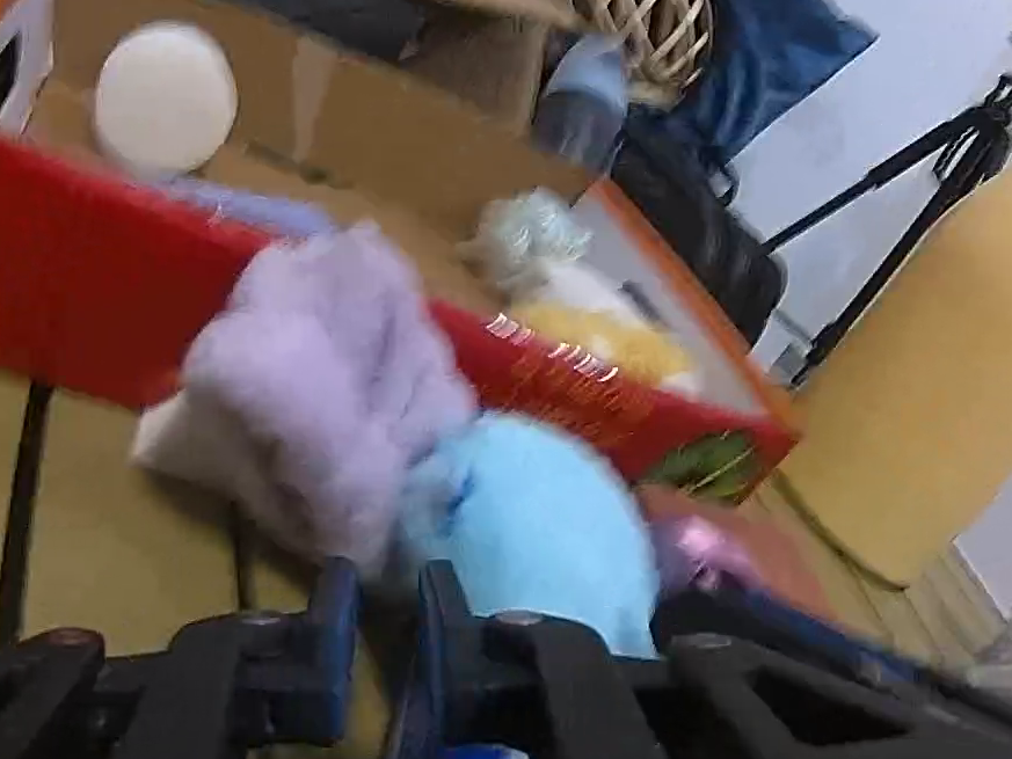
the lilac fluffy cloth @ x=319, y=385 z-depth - 17.9 centimeters
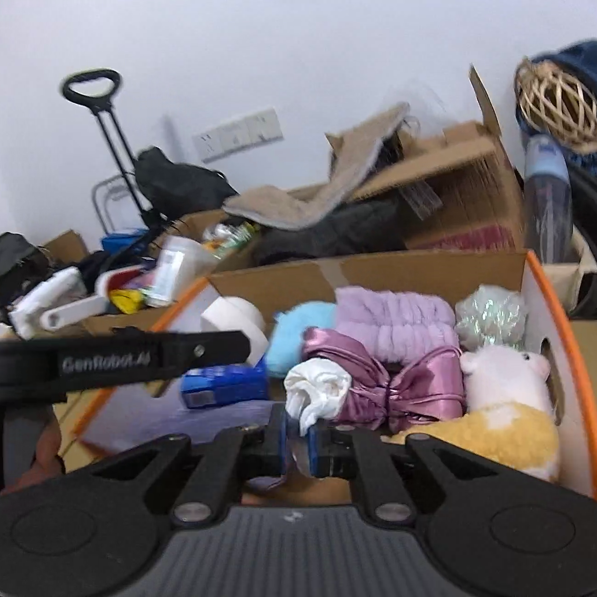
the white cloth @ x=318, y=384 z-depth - 12.7 centimeters
